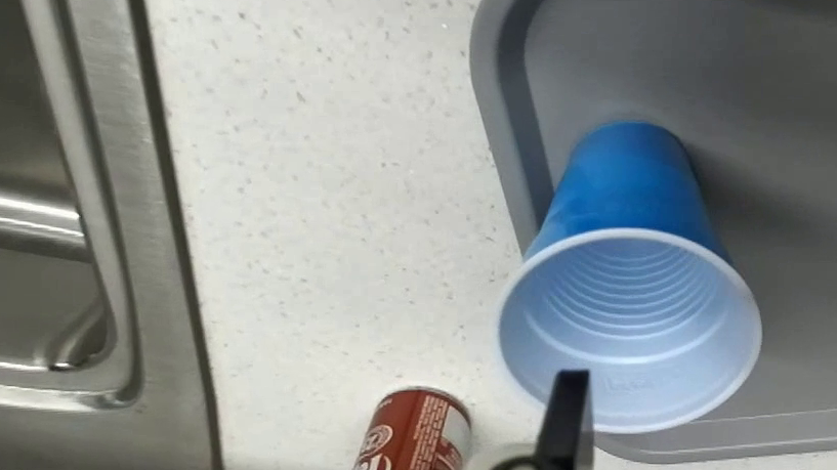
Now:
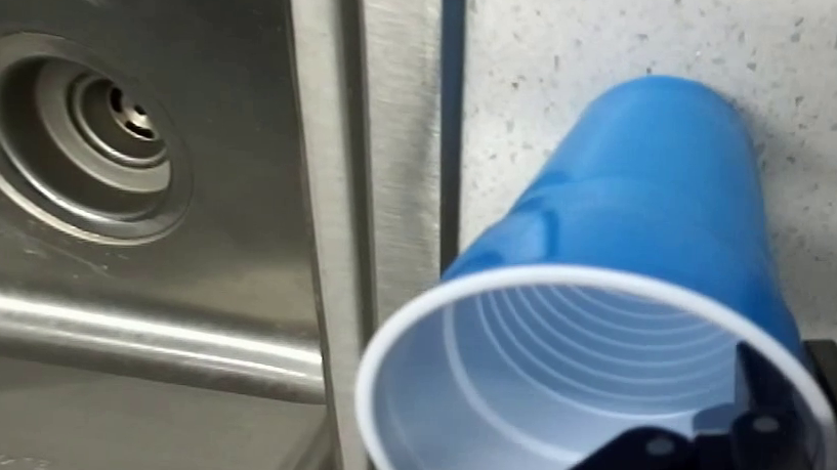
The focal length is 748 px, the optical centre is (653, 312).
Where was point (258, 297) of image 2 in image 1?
[58, 169]
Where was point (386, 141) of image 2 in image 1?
[84, 5]
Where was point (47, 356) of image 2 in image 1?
out of view
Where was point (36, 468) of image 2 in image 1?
out of view
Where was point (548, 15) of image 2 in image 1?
out of view
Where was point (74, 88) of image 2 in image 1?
out of view
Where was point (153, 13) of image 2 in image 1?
out of view
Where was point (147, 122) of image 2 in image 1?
out of view
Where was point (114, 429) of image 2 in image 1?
out of view
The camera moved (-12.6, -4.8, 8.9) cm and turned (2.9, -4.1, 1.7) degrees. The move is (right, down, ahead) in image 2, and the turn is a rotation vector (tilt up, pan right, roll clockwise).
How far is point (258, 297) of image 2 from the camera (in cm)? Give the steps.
Same point in image 1: (58, 169)
Lens distortion: small
Without the rotation = (58, 169) rotated by (-2.9, 4.1, -1.7) degrees = (142, 230)
Parallax in x = 142 - 258 = -116 px
Pixels from centre = 142 - 653 = -511 px
Depth = (focal length * move right - pixels from centre * move ahead) / parallax = (748 * (-12.6) - (-511) * 8.9) / (-116) = (-9424.8 - (-4547.9)) / (-116) = -4876.9 / (-116) = 42.0 cm
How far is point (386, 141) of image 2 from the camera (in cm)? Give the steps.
Same point in image 1: (84, 5)
Lens distortion: small
Without the rotation = (84, 5) rotated by (-2.9, 4.1, -1.7) degrees = (166, 77)
Parallax in x = 166 - 386 = -220 px
Pixels from centre = 166 - 653 = -487 px
Depth = (focal length * move right - pixels from centre * move ahead) / parallax = (748 * (-12.6) - (-487) * 8.9) / (-220) = (-9424.8 - (-4334.3)) / (-220) = -5090.5 / (-220) = 23.1 cm
